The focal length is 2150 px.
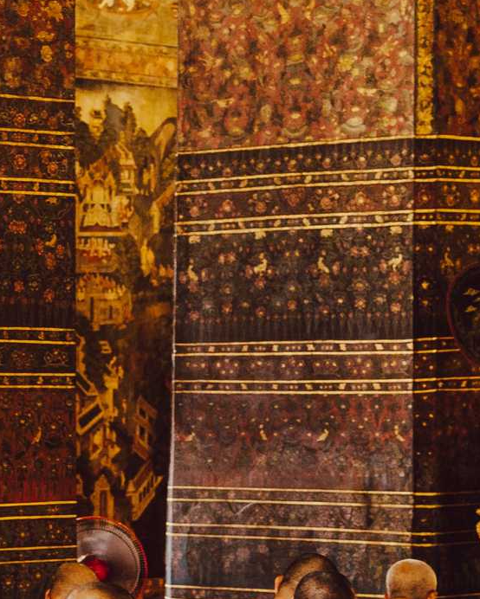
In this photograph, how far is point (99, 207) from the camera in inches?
562

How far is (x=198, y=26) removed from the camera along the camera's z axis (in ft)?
37.3

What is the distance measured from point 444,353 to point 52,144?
2240 mm

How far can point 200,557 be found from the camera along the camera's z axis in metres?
11.1

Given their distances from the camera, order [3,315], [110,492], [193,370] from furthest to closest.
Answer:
[110,492] > [193,370] > [3,315]

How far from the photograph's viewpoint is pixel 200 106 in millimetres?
11325

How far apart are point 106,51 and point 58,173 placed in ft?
15.6

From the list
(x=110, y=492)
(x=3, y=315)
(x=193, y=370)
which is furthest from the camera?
(x=110, y=492)

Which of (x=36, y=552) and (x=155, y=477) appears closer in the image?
(x=36, y=552)

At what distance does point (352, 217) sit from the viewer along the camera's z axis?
35.1 feet

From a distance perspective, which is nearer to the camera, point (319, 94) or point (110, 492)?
point (319, 94)

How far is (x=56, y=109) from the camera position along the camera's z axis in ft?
31.8

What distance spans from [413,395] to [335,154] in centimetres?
130

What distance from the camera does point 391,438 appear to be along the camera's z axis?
1044 cm

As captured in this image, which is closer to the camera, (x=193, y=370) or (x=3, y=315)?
(x=3, y=315)

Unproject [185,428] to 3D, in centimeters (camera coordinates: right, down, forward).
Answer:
(-28, 67, 1123)

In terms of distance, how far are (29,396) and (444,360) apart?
2.19m

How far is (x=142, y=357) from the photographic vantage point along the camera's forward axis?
567 inches

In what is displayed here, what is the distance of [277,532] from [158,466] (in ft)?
12.3

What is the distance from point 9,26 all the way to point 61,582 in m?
2.80

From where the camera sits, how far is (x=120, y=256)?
14.3 metres

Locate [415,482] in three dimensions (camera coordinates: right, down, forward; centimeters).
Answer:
(85, 88, 1037)

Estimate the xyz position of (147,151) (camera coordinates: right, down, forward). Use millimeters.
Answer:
(-625, -1004, 14561)
